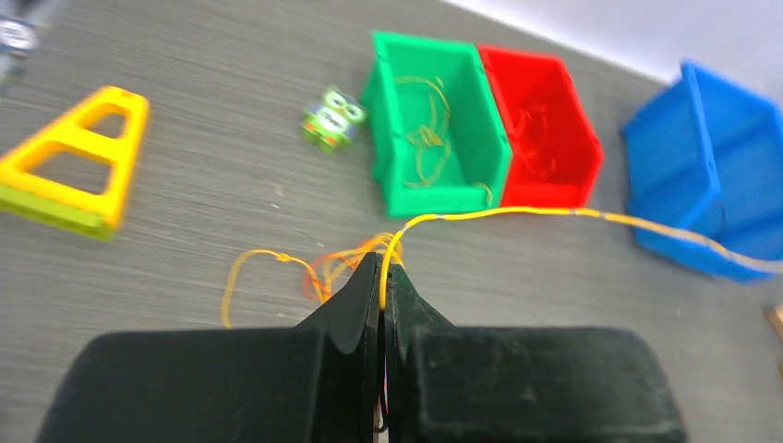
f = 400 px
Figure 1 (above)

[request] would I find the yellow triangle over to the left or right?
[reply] left
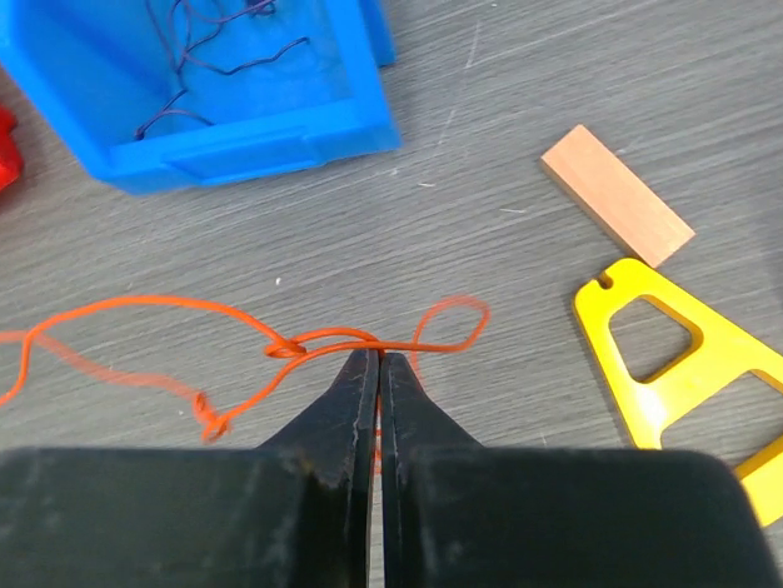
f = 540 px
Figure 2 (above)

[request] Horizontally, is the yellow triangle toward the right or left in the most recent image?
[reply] right
